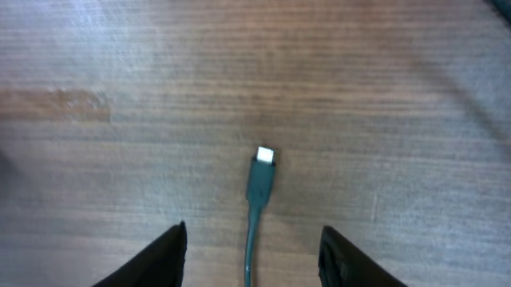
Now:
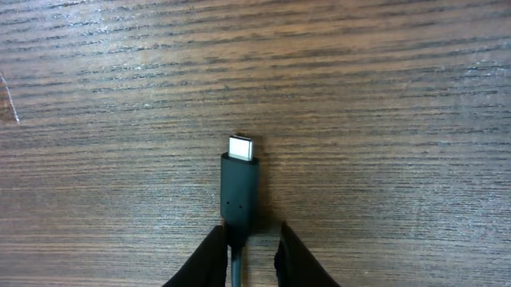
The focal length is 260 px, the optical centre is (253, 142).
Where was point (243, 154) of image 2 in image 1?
[266, 159]
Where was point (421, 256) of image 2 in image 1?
[377, 234]
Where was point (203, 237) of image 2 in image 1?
[230, 213]
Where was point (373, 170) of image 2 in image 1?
[349, 175]
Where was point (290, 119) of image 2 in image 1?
[300, 138]
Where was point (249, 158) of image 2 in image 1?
[270, 162]
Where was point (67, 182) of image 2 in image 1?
[136, 168]
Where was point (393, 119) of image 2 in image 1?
[364, 144]
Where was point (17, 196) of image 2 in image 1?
[96, 175]
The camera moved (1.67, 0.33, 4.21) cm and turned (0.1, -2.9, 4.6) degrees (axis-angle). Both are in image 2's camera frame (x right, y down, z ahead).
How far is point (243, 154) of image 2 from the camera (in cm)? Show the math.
Match in image 1: (266, 159)
Lens distortion: small
Without the rotation = (266, 159) rotated by (-0.1, 2.9, -4.6) degrees = (281, 158)
Shift in x = 281 − 243 = 38 px
Pixels from centre = 281 − 253 = 28 px
Depth = (focal length × move right − pixels from centre × move ahead) ÷ shift = (260 × 1.67 − 28 × 4.21) ÷ 38 = (434.2 − 117.88) ÷ 38 = 316.32 ÷ 38 = 8.3 cm
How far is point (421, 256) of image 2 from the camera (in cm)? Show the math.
Match in image 1: (377, 234)
Lens distortion: small
Without the rotation = (377, 234) rotated by (-0.1, 2.9, -4.6) degrees = (401, 226)
Shift in y = 226 − 256 = -30 px
Pixels from centre = 226 − 142 = 84 px
Depth = (focal length × move down − pixels from centre × move ahead) ÷ shift = (260 × 0.33 − 84 × 4.21) ÷ (-30) = (85.8 − 353.64) ÷ (-30) = -267.84 ÷ (-30) = 8.9 cm
